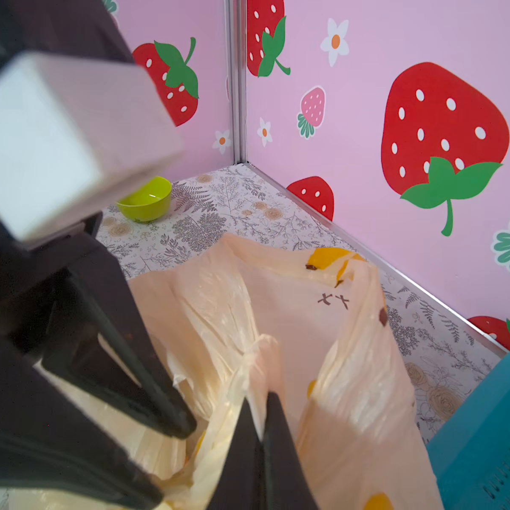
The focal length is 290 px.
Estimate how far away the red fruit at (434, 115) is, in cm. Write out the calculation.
Actual size ≈ 13.0 cm
Opposite edges: (418, 64), (449, 160)
Size in the image = √((449 − 418)² + (160 − 64)²) = 101 px
Distance = focal length × actual size ÷ size in the image = 290 × 13.0 ÷ 101 = 37.3 cm
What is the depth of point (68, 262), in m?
0.11
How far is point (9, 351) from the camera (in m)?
0.08
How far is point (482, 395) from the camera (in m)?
0.23
